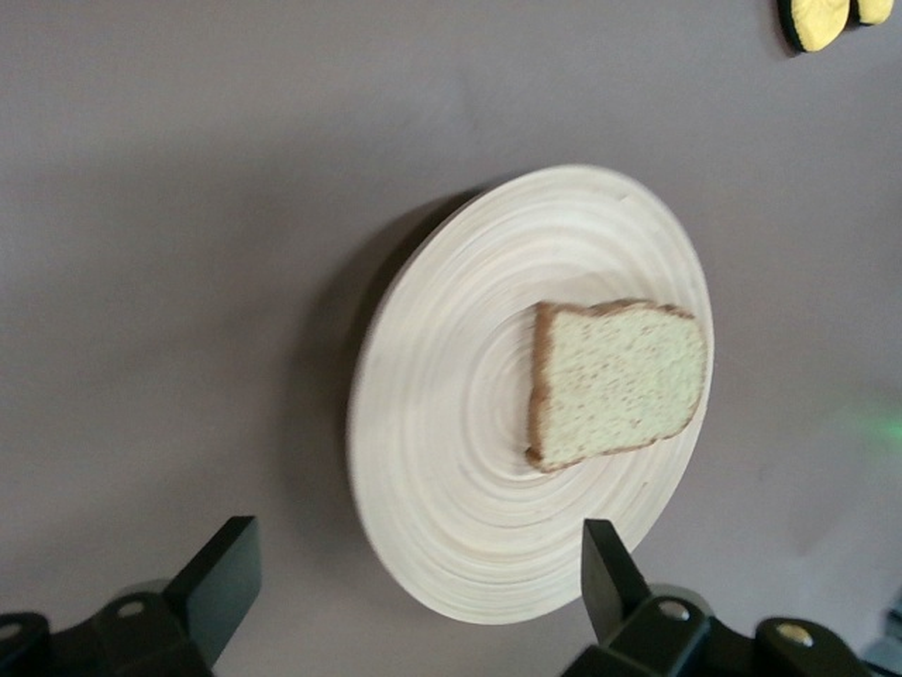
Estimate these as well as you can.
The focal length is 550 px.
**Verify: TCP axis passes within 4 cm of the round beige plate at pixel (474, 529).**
no

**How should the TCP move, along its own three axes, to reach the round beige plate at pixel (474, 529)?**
right 2.2 cm; down 7.8 cm; forward 19.3 cm

